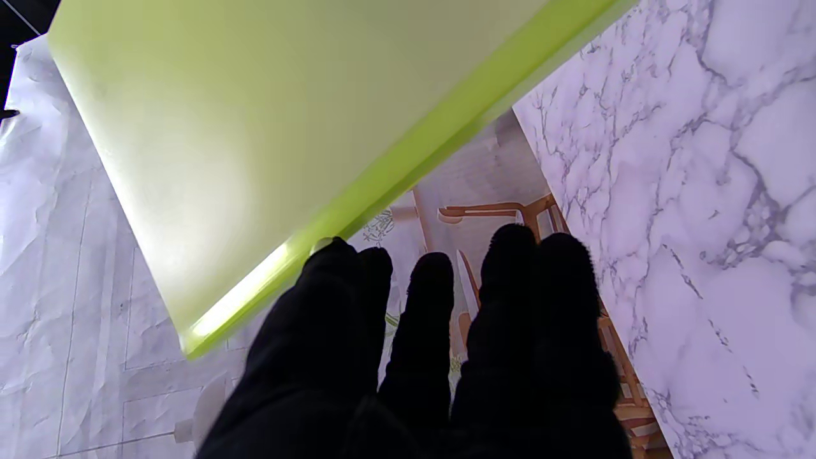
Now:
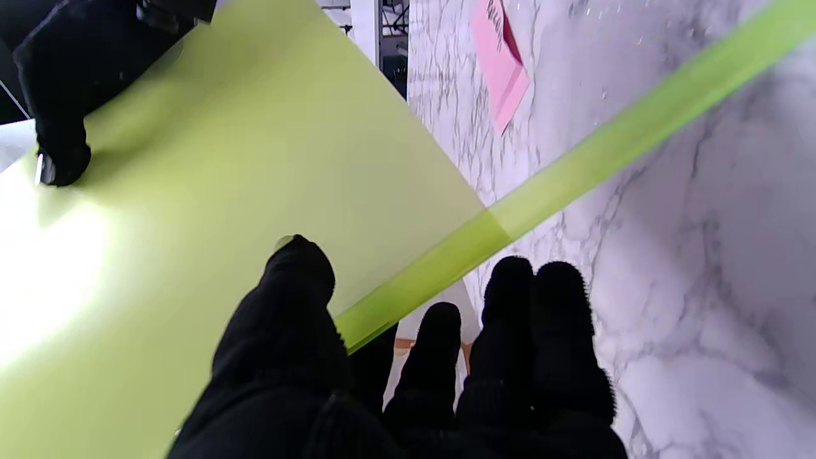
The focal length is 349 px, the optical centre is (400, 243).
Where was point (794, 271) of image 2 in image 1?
out of view
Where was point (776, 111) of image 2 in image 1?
out of view
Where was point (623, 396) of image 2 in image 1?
[742, 160]
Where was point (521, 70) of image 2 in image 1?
out of view
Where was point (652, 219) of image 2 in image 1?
out of view
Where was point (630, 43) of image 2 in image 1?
out of view
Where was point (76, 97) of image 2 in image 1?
out of view
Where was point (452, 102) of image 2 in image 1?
out of view
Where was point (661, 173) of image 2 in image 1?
out of view
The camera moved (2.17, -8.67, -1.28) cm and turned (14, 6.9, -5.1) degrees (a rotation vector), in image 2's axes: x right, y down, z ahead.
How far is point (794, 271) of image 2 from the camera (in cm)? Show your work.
In image 1: out of view, so can't triangulate
Estimated depth ≈ 13.8 cm
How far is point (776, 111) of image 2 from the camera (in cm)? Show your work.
In image 1: out of view, so can't triangulate
Estimated depth ≈ 13.8 cm
